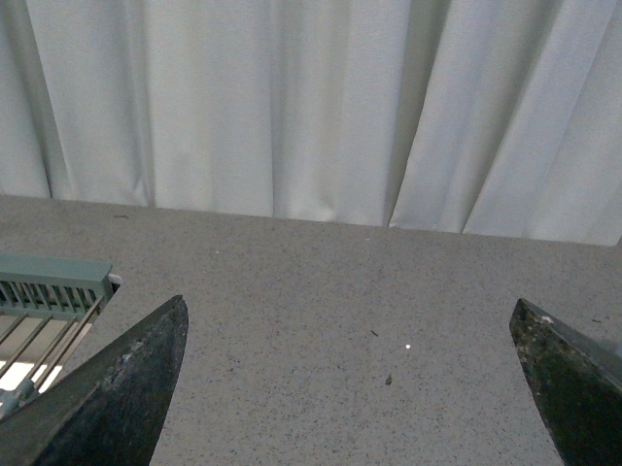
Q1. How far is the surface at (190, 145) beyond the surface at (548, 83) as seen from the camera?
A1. About 9.5 centimetres

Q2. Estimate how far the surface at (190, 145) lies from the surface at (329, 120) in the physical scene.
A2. About 22.2 centimetres

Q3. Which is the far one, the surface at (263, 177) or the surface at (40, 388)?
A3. The surface at (263, 177)

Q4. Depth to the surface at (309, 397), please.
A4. About 38.2 centimetres

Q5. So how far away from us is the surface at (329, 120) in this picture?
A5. About 57.5 centimetres

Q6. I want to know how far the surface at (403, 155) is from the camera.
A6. About 60.8 centimetres

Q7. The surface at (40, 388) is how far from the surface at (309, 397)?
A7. About 27.3 centimetres

